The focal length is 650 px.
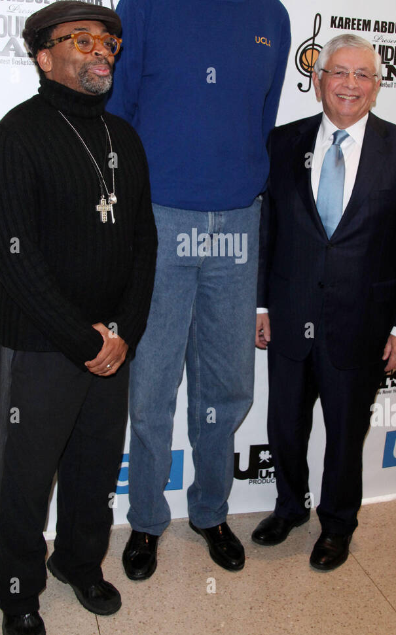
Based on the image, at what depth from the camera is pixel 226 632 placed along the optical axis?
7.25 feet

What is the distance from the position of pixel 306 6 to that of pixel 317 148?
0.61 m

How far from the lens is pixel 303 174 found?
7.45 ft

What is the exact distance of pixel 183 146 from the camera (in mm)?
2076

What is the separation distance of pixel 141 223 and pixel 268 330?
733 millimetres

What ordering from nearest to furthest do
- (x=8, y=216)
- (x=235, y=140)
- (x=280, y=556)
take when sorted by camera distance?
(x=8, y=216) → (x=235, y=140) → (x=280, y=556)

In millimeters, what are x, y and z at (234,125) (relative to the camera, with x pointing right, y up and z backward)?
(119, 636, -2108)

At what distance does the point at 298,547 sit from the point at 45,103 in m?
1.95

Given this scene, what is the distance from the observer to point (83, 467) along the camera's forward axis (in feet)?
6.92

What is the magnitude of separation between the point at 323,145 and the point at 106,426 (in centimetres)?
122

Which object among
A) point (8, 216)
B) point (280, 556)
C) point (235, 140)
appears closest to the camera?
point (8, 216)

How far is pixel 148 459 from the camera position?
2.36 metres

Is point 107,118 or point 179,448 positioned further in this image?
point 179,448

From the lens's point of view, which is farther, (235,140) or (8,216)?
(235,140)

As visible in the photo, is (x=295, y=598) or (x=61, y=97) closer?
(x=61, y=97)

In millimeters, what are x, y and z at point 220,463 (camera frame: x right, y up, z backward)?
(87, -547, -2474)

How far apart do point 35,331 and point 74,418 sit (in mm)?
311

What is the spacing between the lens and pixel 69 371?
1.92 meters

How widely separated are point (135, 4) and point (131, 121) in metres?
0.38

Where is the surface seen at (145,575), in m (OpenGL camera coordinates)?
(-0.19, -0.94, -2.44)

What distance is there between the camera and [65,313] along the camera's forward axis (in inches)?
70.6

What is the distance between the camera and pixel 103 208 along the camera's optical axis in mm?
1848

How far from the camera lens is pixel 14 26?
2195mm
